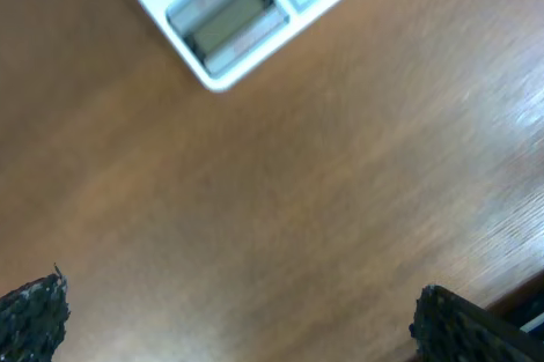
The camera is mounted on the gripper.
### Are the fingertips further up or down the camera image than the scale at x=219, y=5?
The fingertips are further down in the camera image.

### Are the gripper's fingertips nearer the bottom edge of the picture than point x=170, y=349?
No.

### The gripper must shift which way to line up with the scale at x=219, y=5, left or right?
Easy: left.

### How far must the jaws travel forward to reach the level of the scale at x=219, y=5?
Close to 20.7 cm.

